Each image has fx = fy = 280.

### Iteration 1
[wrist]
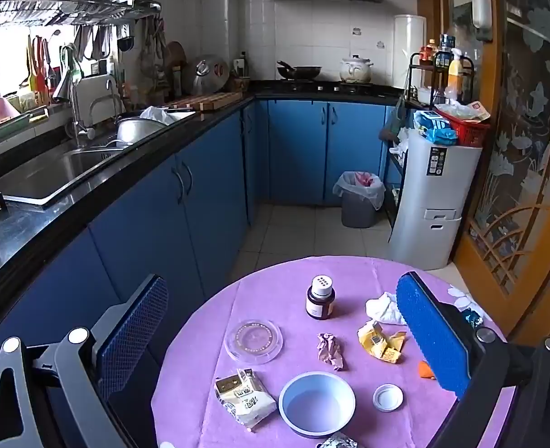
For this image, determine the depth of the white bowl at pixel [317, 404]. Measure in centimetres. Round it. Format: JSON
{"value_cm": 30}

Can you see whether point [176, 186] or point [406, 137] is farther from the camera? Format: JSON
{"value": "point [406, 137]"}

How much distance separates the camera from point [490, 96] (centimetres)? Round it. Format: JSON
{"value_cm": 90}


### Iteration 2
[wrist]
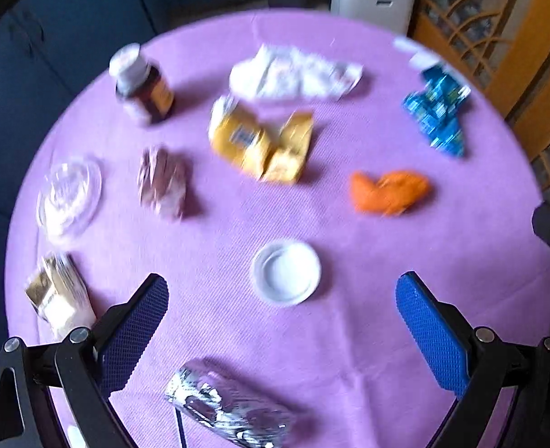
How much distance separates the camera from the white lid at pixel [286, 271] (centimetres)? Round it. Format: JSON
{"value_cm": 17}

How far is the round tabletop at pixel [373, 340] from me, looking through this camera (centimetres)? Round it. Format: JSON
{"value_cm": 15}

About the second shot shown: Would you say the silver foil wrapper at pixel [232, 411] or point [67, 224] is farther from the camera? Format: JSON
{"value": "point [67, 224]"}


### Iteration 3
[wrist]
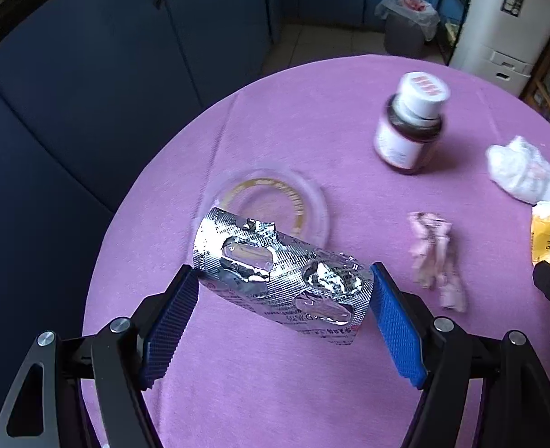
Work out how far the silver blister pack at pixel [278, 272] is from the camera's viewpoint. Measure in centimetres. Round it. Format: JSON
{"value_cm": 10}

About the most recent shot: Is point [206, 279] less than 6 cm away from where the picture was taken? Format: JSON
{"value": false}

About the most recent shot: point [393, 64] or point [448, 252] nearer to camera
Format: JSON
{"value": "point [448, 252]"}


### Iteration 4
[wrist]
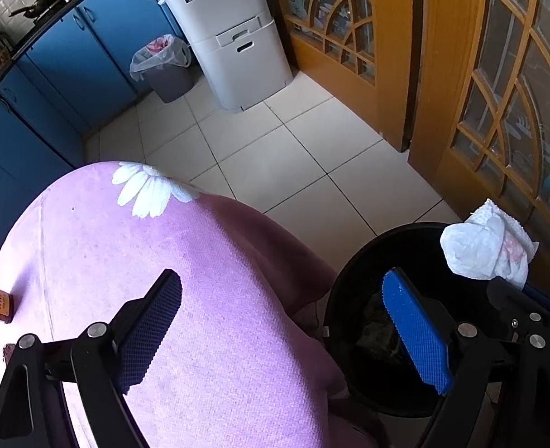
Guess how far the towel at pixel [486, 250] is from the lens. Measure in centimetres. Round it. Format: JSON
{"value_cm": 12}

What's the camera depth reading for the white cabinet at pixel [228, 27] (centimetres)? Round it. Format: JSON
{"value_cm": 79}

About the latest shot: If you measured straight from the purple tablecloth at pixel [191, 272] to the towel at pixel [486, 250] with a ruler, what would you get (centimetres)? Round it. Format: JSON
{"value_cm": 18}

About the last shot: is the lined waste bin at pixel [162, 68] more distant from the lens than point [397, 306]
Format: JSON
{"value": true}

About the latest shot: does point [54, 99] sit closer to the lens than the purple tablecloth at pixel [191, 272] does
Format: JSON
{"value": false}

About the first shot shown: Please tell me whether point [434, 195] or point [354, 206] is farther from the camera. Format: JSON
{"value": "point [354, 206]"}

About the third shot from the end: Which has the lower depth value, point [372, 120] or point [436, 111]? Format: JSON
{"value": "point [436, 111]"}

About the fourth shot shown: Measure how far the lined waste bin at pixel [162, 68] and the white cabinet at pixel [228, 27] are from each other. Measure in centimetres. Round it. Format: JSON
{"value_cm": 50}

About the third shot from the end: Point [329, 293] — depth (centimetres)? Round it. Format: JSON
{"value_cm": 17}

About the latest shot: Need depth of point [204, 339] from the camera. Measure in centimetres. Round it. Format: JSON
{"value_cm": 16}

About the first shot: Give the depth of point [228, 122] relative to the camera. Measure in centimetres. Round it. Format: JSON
{"value_cm": 114}

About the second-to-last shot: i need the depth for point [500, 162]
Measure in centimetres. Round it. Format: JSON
{"value_cm": 16}

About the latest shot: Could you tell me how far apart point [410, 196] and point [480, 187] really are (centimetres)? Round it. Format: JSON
{"value_cm": 25}

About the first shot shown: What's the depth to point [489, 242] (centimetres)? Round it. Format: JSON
{"value_cm": 101}

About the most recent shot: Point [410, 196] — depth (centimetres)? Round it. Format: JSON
{"value_cm": 76}

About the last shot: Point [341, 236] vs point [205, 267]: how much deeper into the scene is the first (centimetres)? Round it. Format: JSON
{"value_cm": 60}

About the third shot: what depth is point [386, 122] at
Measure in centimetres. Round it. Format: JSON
{"value_cm": 16}

